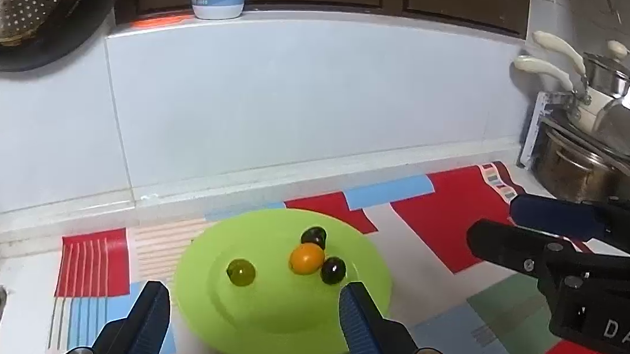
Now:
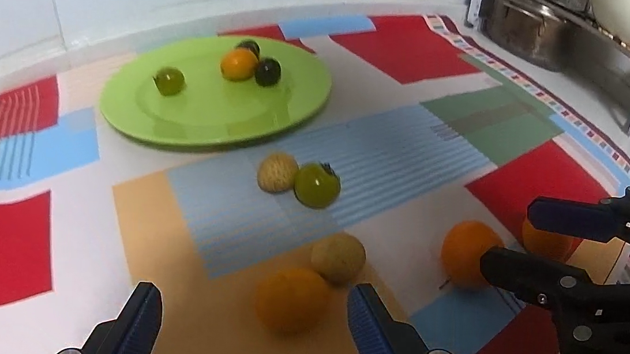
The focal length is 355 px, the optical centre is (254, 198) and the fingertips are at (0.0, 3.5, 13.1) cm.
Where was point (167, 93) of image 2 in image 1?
[239, 284]
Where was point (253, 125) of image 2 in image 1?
[318, 341]
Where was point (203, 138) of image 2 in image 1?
out of view
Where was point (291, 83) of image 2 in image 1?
[353, 279]
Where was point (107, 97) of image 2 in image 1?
[181, 280]
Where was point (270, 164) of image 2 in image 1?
out of view
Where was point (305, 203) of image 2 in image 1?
out of view
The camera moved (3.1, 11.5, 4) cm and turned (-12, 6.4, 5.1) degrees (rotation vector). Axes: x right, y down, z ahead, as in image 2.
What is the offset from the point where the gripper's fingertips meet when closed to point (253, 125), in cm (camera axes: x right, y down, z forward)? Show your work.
Same point in image 1: (318, 341)
Lens distortion: too large to triangulate
Depth by eye: about 27.1 cm
Right of the camera = (x - centre x) * depth / focal length = (253 - 254) * 27.1 / 355 = -0.1 cm
Down from the camera = (y - centre y) * depth / focal length = (125 - 198) * 27.1 / 355 = -5.6 cm
From the fingertips = (right, down, depth) - fingertips = (-0.1, -5.6, 27.1) - (0.0, 3.5, 13.1) = (-0.1, -9.1, 14.0) cm
Between the fingers? no
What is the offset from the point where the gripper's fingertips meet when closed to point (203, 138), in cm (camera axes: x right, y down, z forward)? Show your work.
Same point in image 1: out of view, so can't triangulate
Depth by eye: about 25.4 cm
Right of the camera = (x - centre x) * depth / focal length = (203 - 254) * 25.4 / 355 = -3.6 cm
Down from the camera = (y - centre y) * depth / focal length = (138 - 198) * 25.4 / 355 = -4.3 cm
From the fingertips = (right, down, depth) - fingertips = (-3.6, -4.3, 25.4) - (0.0, 3.5, 13.1) = (-3.6, -7.8, 12.3) cm
Between the fingers? no
